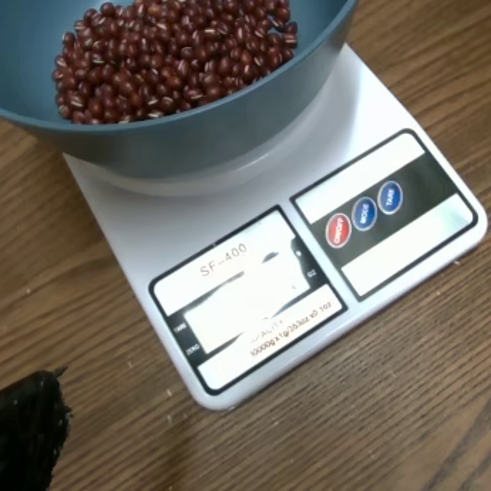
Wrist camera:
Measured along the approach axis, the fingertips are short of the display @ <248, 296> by 9.6cm.
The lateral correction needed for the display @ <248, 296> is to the left.
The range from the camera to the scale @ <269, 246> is 20.5cm.
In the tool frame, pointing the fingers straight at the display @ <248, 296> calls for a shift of 1.8cm to the left and 3.8cm down.
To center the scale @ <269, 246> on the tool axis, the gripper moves 0.9cm to the left and 2.2cm down.
